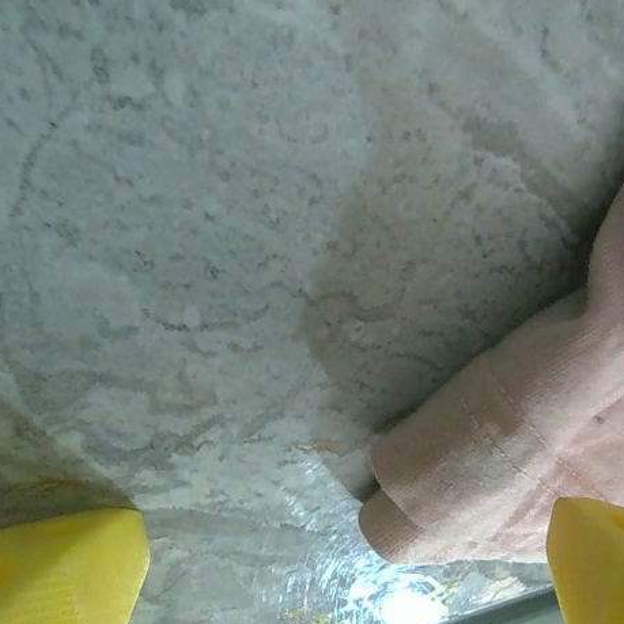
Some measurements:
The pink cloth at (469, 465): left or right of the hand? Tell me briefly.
To center on the pink cloth at (469, 465), the arm must translate right.
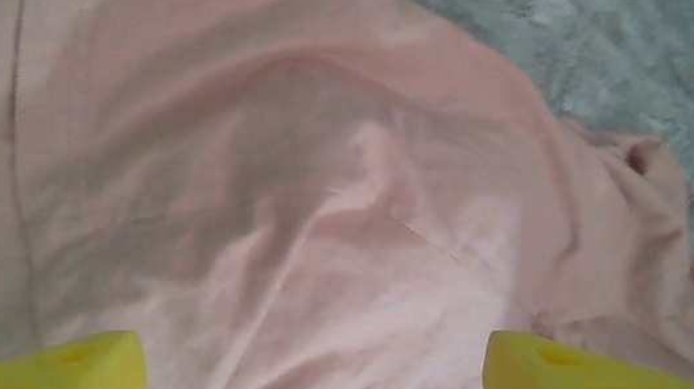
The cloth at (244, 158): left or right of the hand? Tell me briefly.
To center on the cloth at (244, 158), the arm must translate left.
